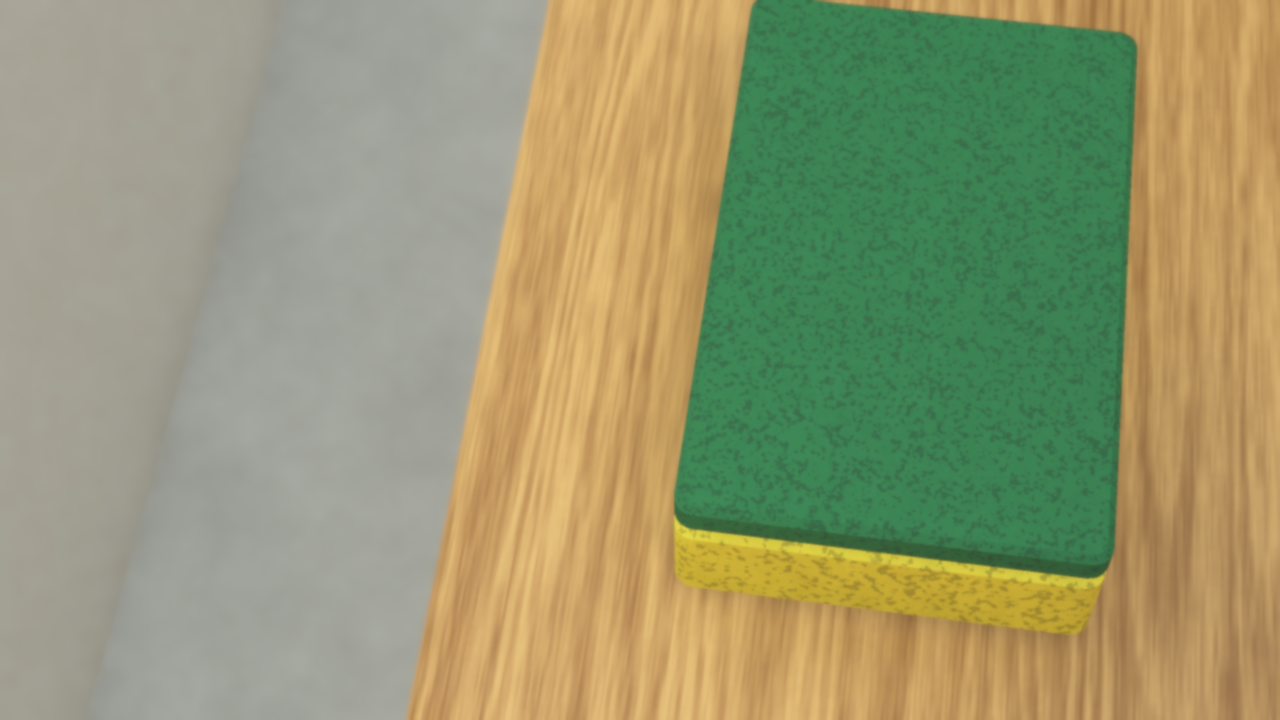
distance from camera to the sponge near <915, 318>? 30.3 centimeters
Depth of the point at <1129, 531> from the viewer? 31.4 centimeters
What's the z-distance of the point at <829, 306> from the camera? 30.5 centimeters
